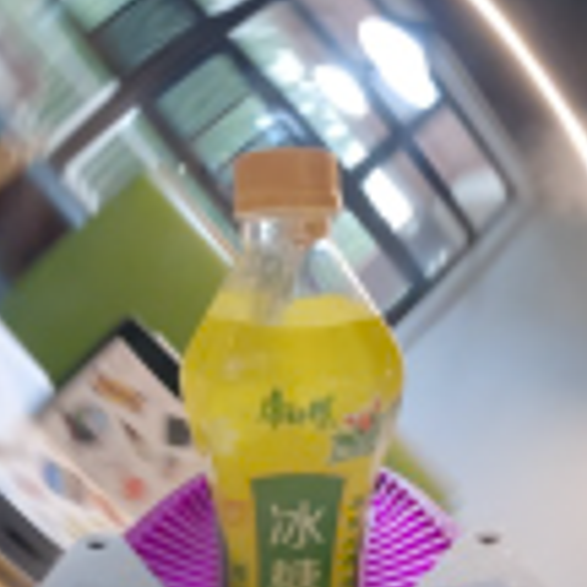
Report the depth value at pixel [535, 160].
about 2.87 m
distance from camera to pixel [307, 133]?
about 2.81 m
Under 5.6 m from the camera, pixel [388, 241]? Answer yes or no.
yes
